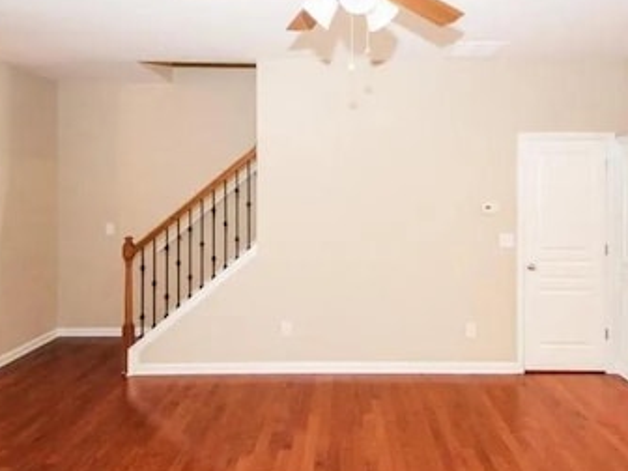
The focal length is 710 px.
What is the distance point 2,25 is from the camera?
16.6 feet

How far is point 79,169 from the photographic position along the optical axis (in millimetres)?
7971

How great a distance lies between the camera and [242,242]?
7.54m

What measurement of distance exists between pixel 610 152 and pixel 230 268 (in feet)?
11.3

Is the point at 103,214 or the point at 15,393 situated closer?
the point at 15,393

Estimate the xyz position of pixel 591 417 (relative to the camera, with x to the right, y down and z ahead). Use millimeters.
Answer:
(1954, 1283, 4852)

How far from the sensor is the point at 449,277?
20.2ft

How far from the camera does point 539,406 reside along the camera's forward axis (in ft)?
16.9

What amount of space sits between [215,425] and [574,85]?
4086 millimetres

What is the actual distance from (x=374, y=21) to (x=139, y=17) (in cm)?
251

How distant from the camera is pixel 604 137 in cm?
608

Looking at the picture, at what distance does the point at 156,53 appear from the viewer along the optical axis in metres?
5.88

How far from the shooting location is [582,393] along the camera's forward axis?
548 centimetres

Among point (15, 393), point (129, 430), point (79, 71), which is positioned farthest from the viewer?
point (79, 71)

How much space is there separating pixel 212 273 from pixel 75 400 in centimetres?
245

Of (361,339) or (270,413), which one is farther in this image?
(361,339)

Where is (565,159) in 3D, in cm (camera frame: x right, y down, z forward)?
(220, -66, 613)

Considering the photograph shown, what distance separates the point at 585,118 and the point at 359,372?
2957mm

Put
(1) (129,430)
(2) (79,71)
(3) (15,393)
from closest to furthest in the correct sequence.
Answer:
1. (1) (129,430)
2. (3) (15,393)
3. (2) (79,71)

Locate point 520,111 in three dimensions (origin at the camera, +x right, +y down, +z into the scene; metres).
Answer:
(1.80, -1.07, 6.13)

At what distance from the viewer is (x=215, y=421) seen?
193 inches

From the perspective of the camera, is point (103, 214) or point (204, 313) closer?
point (204, 313)

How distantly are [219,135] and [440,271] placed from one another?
3.09 metres
